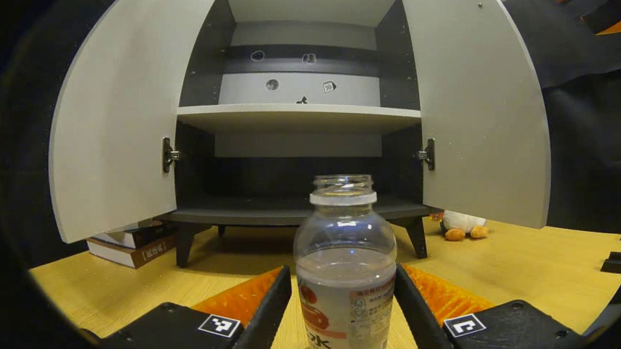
Q: How far does the camera sit from pixel 412,77? Use a full sentence.
A: Looking through the camera, pixel 412,77 is about 16.3 in away.
Q: Along the viewing direction, how far away is the bottle near 345,279? Use a full sentence.
A: The bottle near 345,279 lies at roughly 4.1 in from the camera.
Q: Pixel 528,129 vs the tabletop near 518,263, which is nearer the lens? Use a full sentence.
A: Of pixel 528,129 and the tabletop near 518,263, the camera is closer to pixel 528,129.
Q: which of pixel 268,232 and pixel 457,112 does the camera see from farther away
Use a full sentence.
A: Depth comparison of pixel 268,232 and pixel 457,112: the farther is pixel 268,232.
Q: How far from the camera would you say the cabinet near 301,112 is? Use a full sentence.
A: From the viewpoint of this photo, the cabinet near 301,112 is 14.6 in away.
Q: Could you estimate how far pixel 514,279 is from the camera? Use a full sentence.
A: From the lens, pixel 514,279 is about 9.3 in away.
Q: Of the two, pixel 426,192 and pixel 426,288, which one is farther back? Use a full sentence.
A: Of pixel 426,192 and pixel 426,288, the one with the larger depth is pixel 426,192.
